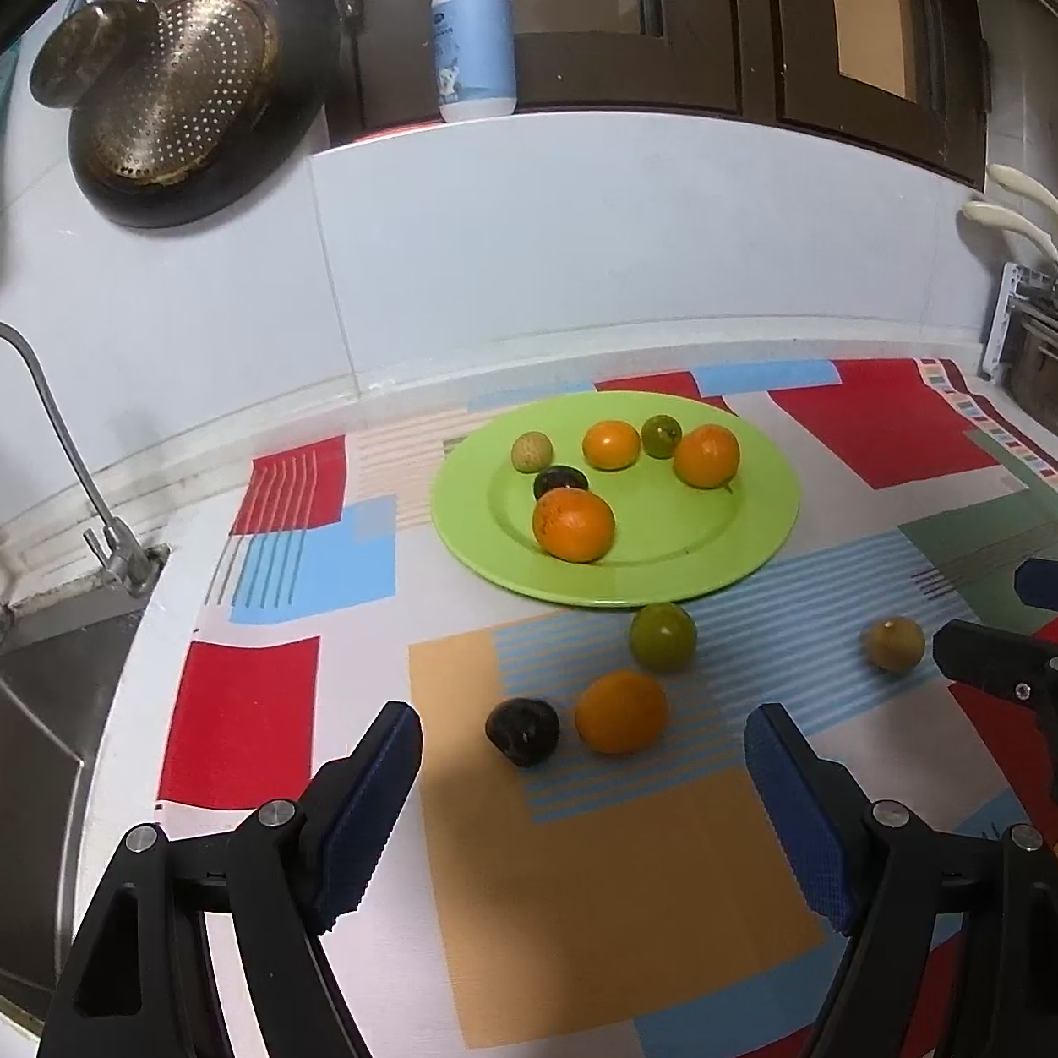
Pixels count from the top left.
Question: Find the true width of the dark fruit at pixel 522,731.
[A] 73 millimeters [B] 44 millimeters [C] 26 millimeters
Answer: [C]

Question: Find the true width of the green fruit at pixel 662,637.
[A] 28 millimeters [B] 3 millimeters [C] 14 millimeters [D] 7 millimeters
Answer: [A]

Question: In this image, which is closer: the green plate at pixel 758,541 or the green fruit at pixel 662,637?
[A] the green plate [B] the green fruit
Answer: [B]

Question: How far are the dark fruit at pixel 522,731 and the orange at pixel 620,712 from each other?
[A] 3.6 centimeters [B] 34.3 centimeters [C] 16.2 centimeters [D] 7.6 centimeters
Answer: [A]

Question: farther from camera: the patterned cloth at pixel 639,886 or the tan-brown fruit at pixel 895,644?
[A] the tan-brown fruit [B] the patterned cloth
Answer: [A]

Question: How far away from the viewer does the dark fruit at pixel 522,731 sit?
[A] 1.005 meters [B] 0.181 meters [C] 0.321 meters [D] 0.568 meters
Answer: [B]

